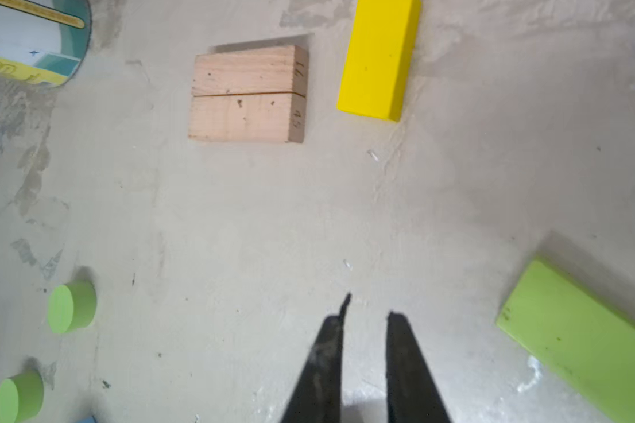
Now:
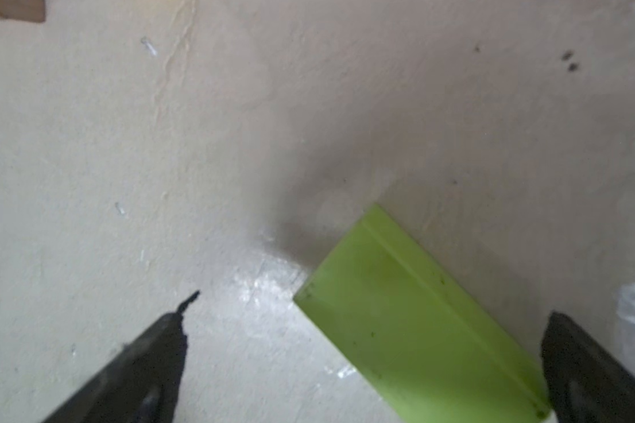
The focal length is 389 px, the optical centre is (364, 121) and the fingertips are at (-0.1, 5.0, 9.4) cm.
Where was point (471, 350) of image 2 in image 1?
out of view
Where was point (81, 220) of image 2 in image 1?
[317, 273]
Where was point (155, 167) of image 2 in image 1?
[374, 233]
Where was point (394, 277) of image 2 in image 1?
[567, 295]
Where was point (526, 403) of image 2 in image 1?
out of view
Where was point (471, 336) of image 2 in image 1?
[634, 333]
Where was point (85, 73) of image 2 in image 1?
[327, 173]
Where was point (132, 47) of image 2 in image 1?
[361, 156]
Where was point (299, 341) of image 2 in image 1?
[484, 362]
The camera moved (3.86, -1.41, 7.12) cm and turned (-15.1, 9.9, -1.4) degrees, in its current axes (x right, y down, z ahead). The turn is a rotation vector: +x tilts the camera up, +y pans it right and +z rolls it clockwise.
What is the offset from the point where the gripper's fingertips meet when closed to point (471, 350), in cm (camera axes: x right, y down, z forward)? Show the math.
Match in image 1: out of view, so can't triangulate
Depth by eye ~ 9.1 cm
Right of the camera ~ 2.5 cm
Down from the camera ~ 5.0 cm
From the fingertips = (right, down, depth) - fingertips = (2.5, 5.0, 9.1) - (-0.1, 5.0, 9.4) = (2.6, 0.0, -0.3) cm
Between the fingers? maybe
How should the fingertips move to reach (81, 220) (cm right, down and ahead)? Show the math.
Match in image 1: (317, 273)
Lens distortion: small
Without the rotation = (317, 273) rotated by (15.1, -9.9, 1.4) degrees = (249, 165)
Disparity in x = 249 - 81 = 168 px
Pixels from centre = 249 - 364 = -115 px
Depth = (focal length * move right - pixels from centre * move ahead) / disparity = (389 * 3.86 - (-115) * 7.12) / 168 = (1501.54 - (-818.8)) / 168 = 2320.34 / 168 = 13.8 cm
Right of the camera ~ -10.1 cm
Down from the camera ~ 3.3 cm
From the fingertips = (right, down, depth) - fingertips = (-10.1, 3.3, 13.8) - (-0.1, 5.0, 9.4) = (-10.0, -1.7, 4.4) cm
Between the fingers? no
